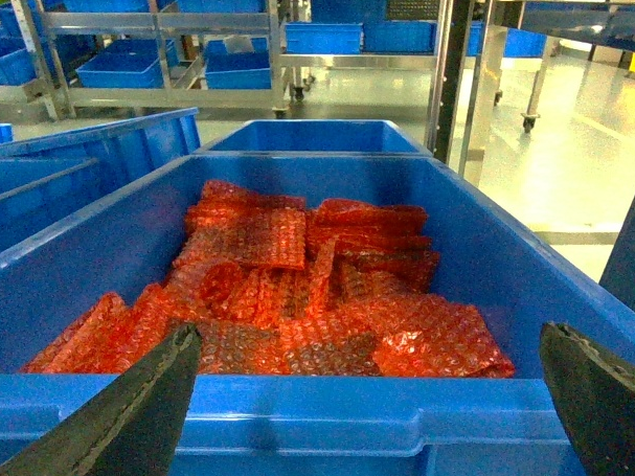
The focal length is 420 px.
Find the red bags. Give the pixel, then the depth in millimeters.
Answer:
[292,302], 387 millimeters

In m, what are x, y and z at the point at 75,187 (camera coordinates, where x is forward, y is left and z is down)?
(0.546, 0.309, -0.064)

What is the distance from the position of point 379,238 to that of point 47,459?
450 mm

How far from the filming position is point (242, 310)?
352 mm

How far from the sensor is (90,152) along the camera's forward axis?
650 millimetres

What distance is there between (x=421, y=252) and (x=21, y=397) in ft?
1.366

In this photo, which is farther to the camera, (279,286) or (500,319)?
(279,286)

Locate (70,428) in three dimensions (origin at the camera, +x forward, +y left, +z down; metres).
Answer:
(0.067, 0.039, 0.030)

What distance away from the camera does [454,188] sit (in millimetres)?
442

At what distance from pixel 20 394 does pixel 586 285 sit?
265 millimetres

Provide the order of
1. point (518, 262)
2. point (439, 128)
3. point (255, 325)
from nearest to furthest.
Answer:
point (518, 262) < point (255, 325) < point (439, 128)

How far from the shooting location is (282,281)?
416 mm

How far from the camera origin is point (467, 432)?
0.143 meters

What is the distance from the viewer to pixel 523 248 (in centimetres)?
28.3

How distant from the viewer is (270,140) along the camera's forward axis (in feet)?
3.368

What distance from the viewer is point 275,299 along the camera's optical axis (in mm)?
386

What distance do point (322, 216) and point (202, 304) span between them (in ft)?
0.647

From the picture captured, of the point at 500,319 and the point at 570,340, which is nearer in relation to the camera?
the point at 570,340
